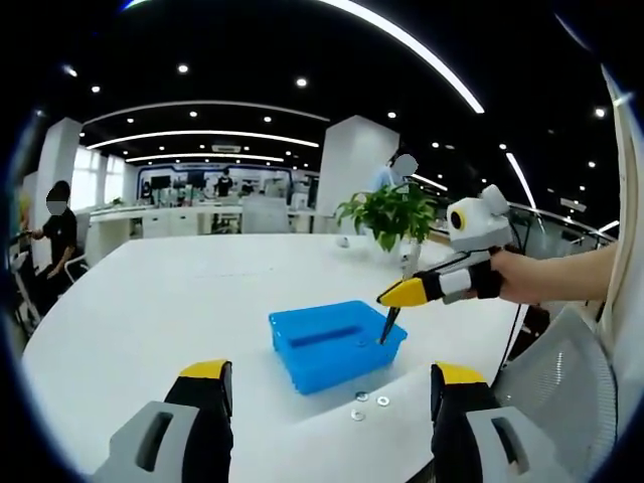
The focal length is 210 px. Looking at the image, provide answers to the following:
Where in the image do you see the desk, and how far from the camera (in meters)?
[181,302], 0.355 meters

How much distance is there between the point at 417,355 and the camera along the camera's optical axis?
0.308 m

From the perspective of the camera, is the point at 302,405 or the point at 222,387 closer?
the point at 222,387

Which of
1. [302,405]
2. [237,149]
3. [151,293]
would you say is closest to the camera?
[302,405]

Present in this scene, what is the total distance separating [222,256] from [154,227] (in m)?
2.160

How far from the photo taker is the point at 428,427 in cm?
17.1

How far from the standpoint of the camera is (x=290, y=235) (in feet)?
3.788

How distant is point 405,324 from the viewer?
1.330 ft

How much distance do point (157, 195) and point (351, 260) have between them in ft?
18.200

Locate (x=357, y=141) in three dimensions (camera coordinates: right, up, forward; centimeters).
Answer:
(39.0, 191.8, 298.2)

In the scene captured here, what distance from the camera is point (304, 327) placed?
1.041ft

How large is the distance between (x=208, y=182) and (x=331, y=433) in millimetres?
5572

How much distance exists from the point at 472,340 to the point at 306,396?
343 mm

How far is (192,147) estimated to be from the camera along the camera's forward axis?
387.4cm

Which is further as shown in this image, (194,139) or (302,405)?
(194,139)

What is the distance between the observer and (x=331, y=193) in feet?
11.264

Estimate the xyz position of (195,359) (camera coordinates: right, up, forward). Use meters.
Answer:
(-0.193, -0.138, 0.229)

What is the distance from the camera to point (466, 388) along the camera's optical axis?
0.220 ft

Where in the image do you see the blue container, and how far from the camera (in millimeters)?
(332, 347), 312 millimeters
